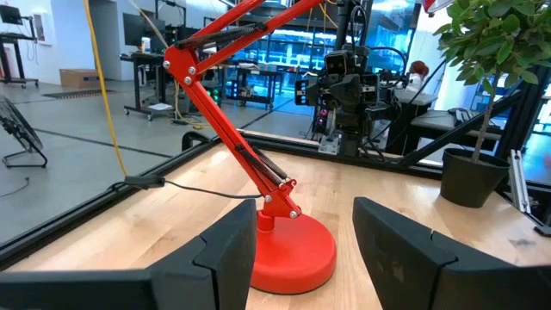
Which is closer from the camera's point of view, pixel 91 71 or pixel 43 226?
pixel 43 226

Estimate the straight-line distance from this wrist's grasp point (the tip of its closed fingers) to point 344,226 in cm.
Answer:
36.6

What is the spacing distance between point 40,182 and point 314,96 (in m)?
2.493

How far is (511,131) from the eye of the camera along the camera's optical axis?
626mm

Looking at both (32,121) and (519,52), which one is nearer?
(519,52)

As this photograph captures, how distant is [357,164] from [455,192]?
235mm

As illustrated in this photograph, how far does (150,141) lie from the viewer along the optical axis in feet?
10.593

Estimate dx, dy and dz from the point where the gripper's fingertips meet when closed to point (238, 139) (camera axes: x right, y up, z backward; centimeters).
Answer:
(-5.9, 4.3, -23.7)

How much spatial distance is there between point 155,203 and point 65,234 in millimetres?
125

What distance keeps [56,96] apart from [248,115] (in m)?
3.505

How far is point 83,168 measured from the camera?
2.447 meters

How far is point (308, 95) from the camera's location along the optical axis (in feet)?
1.855

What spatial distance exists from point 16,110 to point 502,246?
3464 mm

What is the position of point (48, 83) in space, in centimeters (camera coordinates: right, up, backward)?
(-448.1, 147.1, -539.6)

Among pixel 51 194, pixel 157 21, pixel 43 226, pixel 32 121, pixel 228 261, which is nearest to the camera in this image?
pixel 228 261

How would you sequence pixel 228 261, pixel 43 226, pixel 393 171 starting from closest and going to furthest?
pixel 228 261 → pixel 43 226 → pixel 393 171

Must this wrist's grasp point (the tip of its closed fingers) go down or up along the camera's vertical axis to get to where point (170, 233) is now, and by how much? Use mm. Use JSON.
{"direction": "down", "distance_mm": 85}

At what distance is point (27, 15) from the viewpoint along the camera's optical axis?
475.1cm

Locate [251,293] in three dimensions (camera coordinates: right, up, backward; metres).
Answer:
(-0.028, -0.146, -0.300)

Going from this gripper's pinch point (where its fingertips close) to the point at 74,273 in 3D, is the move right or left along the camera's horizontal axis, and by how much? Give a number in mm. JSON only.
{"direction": "left", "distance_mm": 36}

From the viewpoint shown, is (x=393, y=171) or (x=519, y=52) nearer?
(x=519, y=52)

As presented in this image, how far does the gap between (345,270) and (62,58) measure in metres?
6.738

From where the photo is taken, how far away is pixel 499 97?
629 millimetres

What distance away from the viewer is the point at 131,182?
418mm

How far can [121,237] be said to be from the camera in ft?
1.197

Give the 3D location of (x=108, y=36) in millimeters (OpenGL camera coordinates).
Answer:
(-3253, 2346, -5322)

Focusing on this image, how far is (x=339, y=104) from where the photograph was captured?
0.617m
